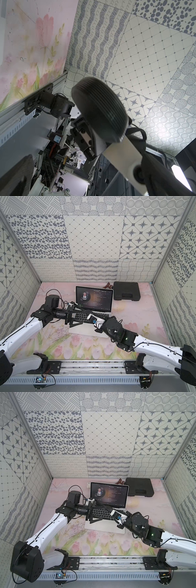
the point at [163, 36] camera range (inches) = 24.7
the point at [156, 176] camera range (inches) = 3.3
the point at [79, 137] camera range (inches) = 8.2
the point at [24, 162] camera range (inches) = 3.2
